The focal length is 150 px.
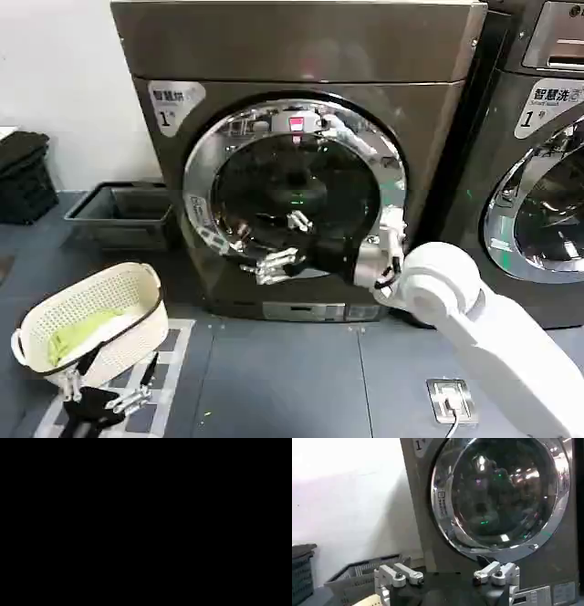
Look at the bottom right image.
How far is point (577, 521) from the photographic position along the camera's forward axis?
0.62m

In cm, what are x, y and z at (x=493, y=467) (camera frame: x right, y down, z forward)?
(21.2, -20.4, 55.8)

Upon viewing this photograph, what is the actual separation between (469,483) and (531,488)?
0.790ft

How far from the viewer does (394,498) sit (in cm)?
134.7

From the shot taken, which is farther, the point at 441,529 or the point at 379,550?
the point at 379,550

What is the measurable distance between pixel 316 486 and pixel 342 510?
29.4cm

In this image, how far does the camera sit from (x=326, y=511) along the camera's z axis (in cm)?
137.3

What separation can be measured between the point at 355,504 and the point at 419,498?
104.0cm

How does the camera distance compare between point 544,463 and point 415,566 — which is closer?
point 544,463

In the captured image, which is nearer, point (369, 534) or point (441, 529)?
point (441, 529)

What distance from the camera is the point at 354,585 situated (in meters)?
0.95

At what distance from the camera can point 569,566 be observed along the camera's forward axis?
65.1 cm

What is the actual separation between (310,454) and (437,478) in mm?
1383

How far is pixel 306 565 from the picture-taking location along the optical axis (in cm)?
136.6

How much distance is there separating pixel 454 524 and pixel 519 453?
1.155ft

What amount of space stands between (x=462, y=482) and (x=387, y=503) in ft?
3.19

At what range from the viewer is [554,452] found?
50.9cm

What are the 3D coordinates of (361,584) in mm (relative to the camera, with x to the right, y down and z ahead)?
(-475, 393, 947)

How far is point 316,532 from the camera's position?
4.636ft

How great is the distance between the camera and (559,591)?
2.221ft

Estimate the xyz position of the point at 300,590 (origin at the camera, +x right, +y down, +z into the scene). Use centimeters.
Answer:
(-119.2, 60.0, 131.6)
